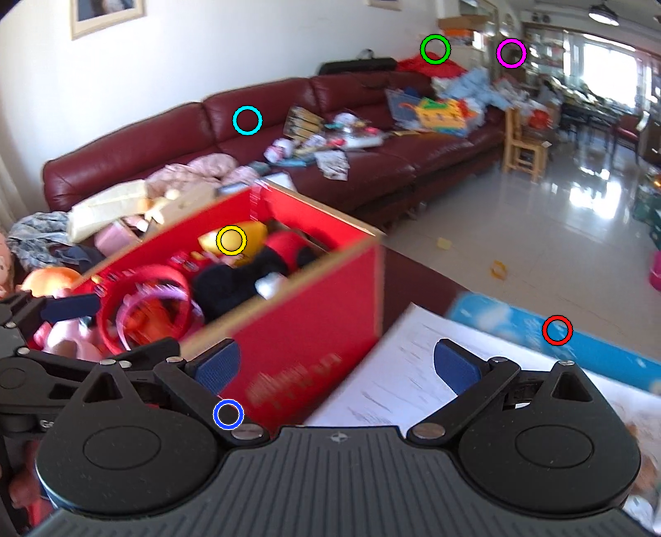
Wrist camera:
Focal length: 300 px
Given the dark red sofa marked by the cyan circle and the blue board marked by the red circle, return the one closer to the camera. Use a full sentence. Between the dark red sofa marked by the cyan circle and the blue board marked by the red circle, the lens is nearest to the blue board.
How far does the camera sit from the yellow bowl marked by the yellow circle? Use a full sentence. Relative to the camera, the yellow bowl marked by the yellow circle sits at a depth of 16.4 inches.
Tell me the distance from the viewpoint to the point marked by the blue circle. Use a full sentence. Looking through the camera, the point marked by the blue circle is about 2.4 inches away.
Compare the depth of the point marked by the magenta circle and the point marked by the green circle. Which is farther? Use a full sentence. Between the point marked by the magenta circle and the point marked by the green circle, the greater distance from the camera belongs to the point marked by the magenta circle.
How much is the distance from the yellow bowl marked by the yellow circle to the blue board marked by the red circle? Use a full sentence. The distance separating the yellow bowl marked by the yellow circle and the blue board marked by the red circle is roughly 22.8 inches.
